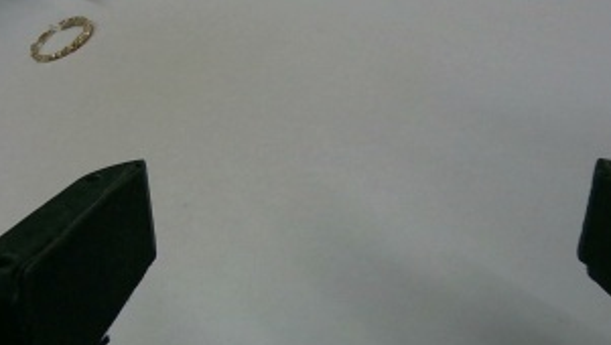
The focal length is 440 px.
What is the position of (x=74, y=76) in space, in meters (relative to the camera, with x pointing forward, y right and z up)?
(0.266, -0.139, 0.058)

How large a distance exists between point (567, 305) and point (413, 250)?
0.046 metres

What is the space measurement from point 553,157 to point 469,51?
0.066 m

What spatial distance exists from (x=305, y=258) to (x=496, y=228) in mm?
64

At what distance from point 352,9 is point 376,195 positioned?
125mm

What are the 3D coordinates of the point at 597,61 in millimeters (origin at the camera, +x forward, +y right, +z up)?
(173, 120, 45)

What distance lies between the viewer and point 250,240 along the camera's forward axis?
16.3cm

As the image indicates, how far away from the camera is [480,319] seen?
12.6 centimetres

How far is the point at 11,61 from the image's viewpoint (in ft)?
0.984

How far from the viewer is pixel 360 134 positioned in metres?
0.180

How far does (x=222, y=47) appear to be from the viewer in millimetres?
245

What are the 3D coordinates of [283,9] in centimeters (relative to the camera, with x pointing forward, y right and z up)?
(25.4, -1.3, 9.6)

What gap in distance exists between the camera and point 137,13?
0.297 m

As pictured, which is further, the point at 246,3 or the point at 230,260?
the point at 246,3

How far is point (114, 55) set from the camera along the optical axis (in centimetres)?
26.9

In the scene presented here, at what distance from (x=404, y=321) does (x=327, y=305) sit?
0.080 feet

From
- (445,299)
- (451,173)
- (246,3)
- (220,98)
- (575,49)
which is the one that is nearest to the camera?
(445,299)

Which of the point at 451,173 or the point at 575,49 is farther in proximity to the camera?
the point at 575,49

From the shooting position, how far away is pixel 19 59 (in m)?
0.298

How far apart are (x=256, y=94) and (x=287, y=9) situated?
2.85 inches

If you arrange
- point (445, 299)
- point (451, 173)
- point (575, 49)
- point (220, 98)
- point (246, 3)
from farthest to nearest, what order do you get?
point (246, 3), point (220, 98), point (575, 49), point (451, 173), point (445, 299)

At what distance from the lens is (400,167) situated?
0.541 feet

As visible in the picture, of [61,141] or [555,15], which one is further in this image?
[61,141]
